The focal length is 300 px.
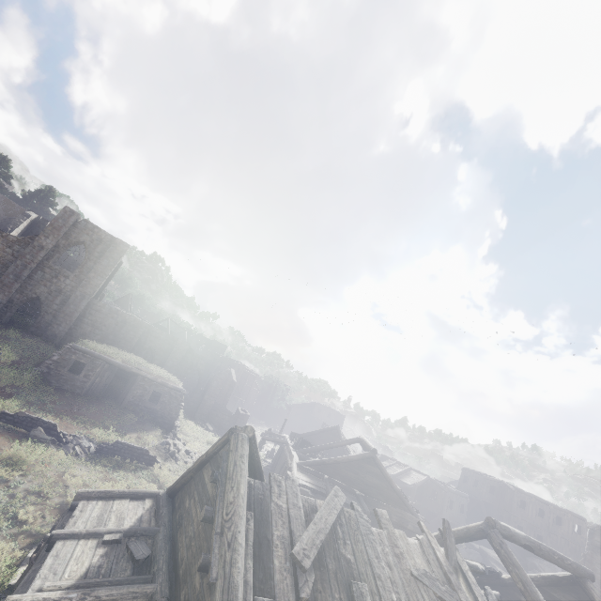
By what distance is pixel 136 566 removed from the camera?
651 cm

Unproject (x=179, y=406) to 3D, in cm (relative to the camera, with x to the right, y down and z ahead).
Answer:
(-934, 818, 2327)

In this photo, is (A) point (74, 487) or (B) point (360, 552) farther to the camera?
(A) point (74, 487)

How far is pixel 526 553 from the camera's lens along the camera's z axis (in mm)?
36031

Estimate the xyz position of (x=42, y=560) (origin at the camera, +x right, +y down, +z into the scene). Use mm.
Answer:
(-5703, 5745, 6648)

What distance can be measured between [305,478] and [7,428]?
1531cm

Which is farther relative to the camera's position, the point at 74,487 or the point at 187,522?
the point at 74,487

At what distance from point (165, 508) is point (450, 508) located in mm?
35981

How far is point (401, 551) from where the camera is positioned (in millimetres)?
7039

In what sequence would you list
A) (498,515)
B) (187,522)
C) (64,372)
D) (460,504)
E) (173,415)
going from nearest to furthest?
(187,522) < (64,372) < (173,415) < (460,504) < (498,515)

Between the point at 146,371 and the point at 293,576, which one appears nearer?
the point at 293,576

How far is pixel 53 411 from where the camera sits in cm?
1714

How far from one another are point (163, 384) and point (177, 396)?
4.79 ft

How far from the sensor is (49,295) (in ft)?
85.6

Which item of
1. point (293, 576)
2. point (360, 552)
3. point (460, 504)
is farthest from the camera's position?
point (460, 504)

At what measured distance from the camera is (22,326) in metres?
25.8

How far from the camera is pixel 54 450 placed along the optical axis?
47.5ft

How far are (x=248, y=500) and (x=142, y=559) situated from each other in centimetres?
280

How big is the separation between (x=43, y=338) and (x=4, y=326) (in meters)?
2.67

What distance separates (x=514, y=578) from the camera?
8.70 meters

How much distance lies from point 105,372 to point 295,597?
70.4 feet

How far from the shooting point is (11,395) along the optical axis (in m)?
16.5

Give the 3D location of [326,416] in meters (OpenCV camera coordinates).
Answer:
(5.69, 25.57, 66.25)
